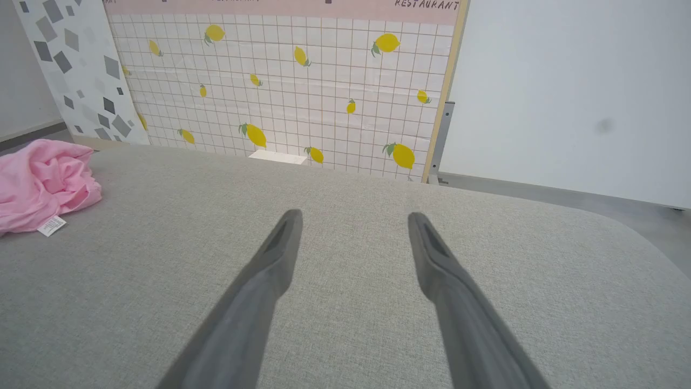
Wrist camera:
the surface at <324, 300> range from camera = 25.7 cm
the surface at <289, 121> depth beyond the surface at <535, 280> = 71.5 cm
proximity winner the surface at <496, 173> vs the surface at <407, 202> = the surface at <407, 202>
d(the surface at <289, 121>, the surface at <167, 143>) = 63.8 cm
